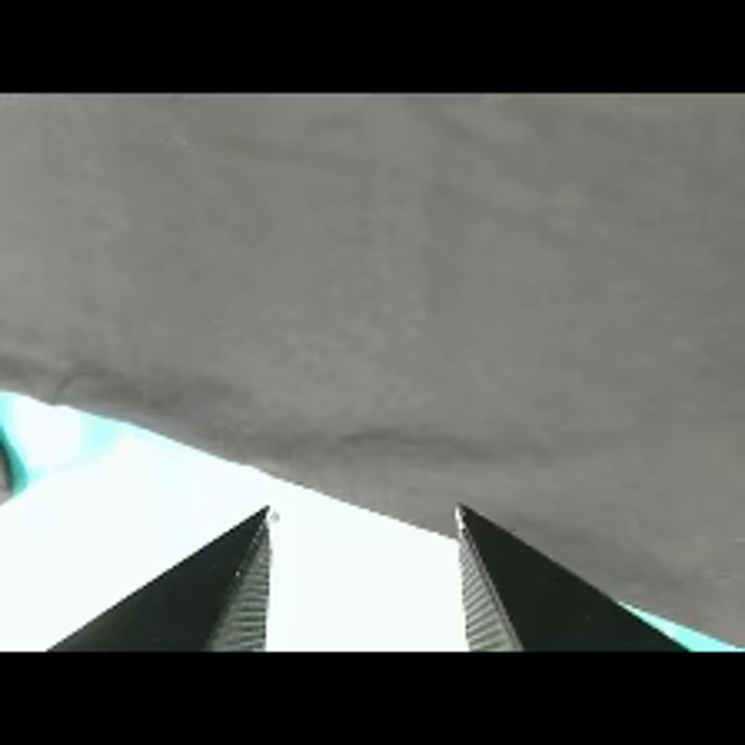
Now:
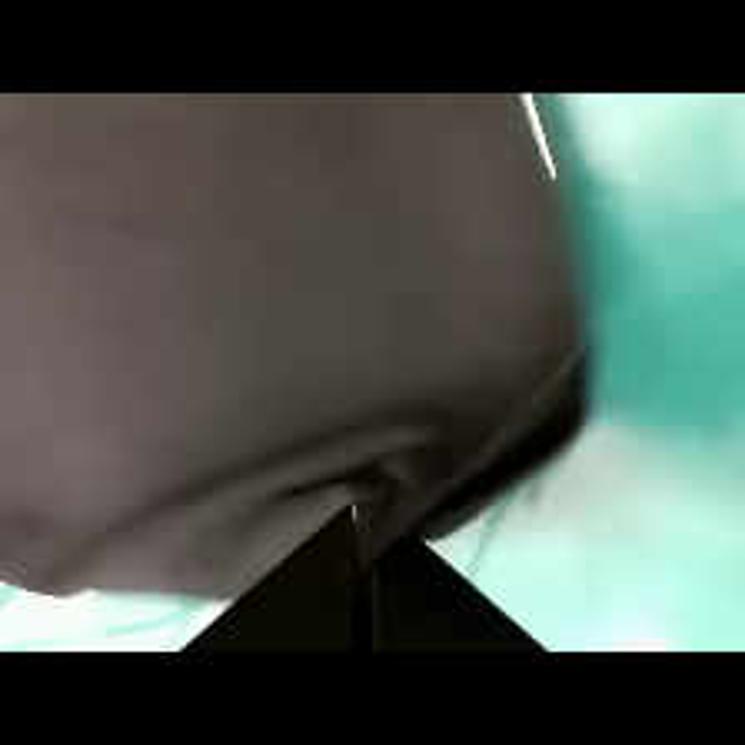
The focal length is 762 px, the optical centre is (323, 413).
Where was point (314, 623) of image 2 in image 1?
on the gripper
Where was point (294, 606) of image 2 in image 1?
on the gripper
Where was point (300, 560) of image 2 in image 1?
on the gripper
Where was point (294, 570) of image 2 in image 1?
on the gripper
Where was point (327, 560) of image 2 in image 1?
on the gripper
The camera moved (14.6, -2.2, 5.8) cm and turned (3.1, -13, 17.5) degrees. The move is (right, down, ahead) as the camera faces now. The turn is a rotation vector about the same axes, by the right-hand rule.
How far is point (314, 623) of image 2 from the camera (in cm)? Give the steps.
Match in image 1: it moves with the camera, so can't triangulate
Depth by eye ≈ 11.3 cm
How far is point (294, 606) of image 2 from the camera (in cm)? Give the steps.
Match in image 1: it moves with the camera, so can't triangulate
Depth by eye ≈ 11.8 cm
